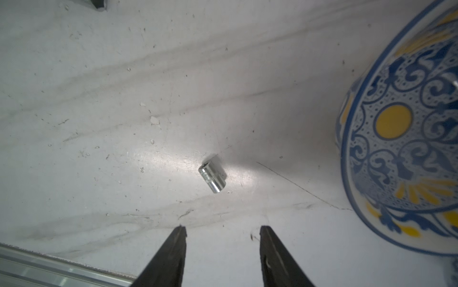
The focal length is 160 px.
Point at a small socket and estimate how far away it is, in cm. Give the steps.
Location: (213, 177)
Endpoints: (203, 164), (221, 189)
Size in pixels = sqrt((221 - 203)^2 + (189 - 164)^2) = 31 px
Real size: about 2.7 cm
Depth = focal length * real size / size in pixels = 160 * 2.7 / 31 = 13.9 cm
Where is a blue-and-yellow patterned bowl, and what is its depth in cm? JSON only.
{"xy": [401, 138], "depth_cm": 11.7}
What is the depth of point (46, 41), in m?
0.132
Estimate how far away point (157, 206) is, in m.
0.162
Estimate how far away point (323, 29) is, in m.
0.112
